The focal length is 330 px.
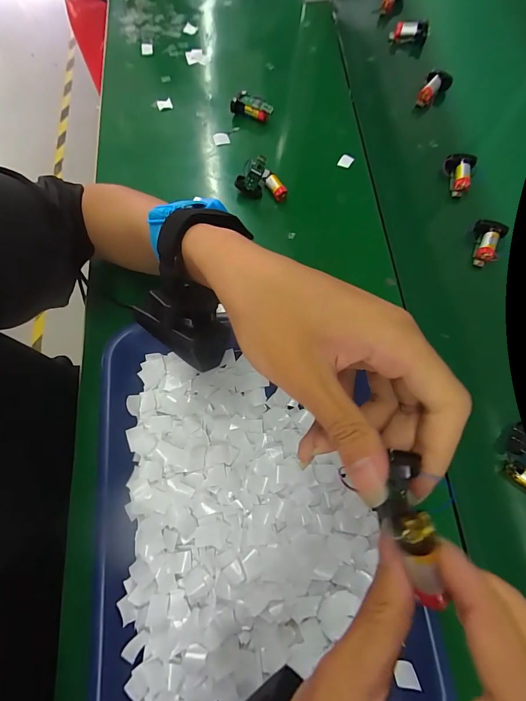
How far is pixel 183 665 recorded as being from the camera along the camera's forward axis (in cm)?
25.4

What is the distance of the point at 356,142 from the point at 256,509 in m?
0.44

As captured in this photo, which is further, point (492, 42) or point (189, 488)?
point (492, 42)

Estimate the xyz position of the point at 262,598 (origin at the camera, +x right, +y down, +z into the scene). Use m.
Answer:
(0.000, 0.194, 0.261)

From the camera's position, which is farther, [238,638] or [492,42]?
[492,42]

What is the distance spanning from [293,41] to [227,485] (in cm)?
60.7

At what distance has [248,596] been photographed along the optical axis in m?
0.26

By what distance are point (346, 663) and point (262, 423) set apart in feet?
0.64

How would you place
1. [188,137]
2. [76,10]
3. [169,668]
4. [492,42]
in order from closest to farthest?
1. [169,668]
2. [188,137]
3. [492,42]
4. [76,10]

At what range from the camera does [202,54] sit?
19.00 inches

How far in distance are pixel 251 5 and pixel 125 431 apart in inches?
25.80

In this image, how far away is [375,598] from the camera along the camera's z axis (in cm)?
13.3

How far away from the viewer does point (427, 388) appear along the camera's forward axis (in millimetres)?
138

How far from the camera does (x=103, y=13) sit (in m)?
0.97

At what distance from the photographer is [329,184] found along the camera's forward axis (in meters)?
0.43

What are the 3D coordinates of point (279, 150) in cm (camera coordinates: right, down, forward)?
(2.2, -26.9, 45.0)

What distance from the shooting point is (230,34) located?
1.648 feet

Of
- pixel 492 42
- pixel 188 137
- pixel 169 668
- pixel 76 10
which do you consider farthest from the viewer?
pixel 76 10

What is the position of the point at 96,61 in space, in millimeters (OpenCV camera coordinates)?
(-582, -1012, 1169)

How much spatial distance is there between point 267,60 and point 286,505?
1.911 ft

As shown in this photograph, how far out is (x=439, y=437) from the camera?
0.14 metres

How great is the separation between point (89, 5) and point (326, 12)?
35.12 inches

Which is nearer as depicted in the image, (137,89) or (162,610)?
(162,610)
